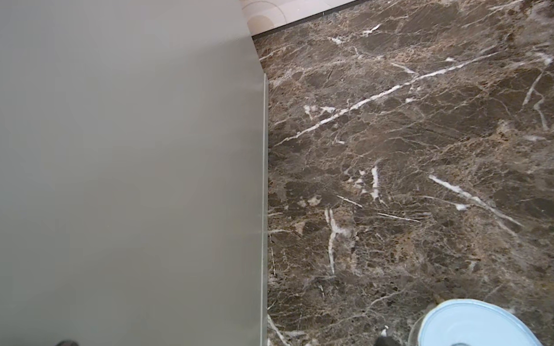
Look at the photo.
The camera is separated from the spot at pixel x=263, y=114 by 44.0 cm.
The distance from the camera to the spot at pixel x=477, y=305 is 24.7 cm.
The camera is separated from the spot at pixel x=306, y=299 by 32.9 cm.
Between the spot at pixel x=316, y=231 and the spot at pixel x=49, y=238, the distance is 30.2 cm.
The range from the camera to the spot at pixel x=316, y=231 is 36.2 cm.
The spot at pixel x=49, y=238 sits 8.9 cm from the camera.
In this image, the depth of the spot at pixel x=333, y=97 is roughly 44.7 cm.
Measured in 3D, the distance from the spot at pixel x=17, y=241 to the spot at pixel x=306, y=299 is 29.4 cm.
